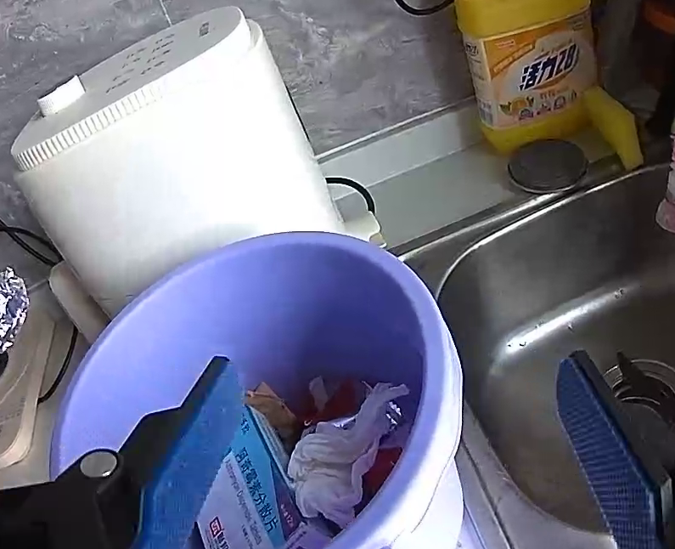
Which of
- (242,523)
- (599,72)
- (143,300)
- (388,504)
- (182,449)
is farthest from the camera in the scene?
(599,72)

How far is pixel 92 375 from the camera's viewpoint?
0.829 ft

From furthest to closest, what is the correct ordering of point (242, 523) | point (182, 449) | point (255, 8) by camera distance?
point (255, 8) → point (242, 523) → point (182, 449)

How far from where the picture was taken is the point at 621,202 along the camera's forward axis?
471 millimetres

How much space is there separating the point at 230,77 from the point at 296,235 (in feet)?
0.339

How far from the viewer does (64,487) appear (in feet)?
0.244

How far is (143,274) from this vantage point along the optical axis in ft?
1.084

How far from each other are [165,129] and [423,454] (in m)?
0.224

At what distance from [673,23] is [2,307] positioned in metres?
0.634

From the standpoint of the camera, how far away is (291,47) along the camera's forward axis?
486mm

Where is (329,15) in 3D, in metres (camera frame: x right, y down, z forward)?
(-0.013, -0.254, 0.472)

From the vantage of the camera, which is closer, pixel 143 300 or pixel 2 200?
pixel 143 300

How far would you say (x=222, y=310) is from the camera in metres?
0.300

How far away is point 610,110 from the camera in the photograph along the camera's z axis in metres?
0.449

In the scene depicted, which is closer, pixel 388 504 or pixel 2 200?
pixel 388 504

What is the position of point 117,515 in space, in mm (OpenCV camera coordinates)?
(-36, 40, 74)

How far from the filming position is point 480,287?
482 millimetres

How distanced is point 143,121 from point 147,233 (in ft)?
0.237

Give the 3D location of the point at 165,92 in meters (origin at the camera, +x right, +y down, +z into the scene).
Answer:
(-0.100, -0.100, 0.272)

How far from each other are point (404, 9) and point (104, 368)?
39.1 cm

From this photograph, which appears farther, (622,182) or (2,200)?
(2,200)

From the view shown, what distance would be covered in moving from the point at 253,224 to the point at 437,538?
0.216 metres

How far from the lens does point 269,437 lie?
28.1 centimetres
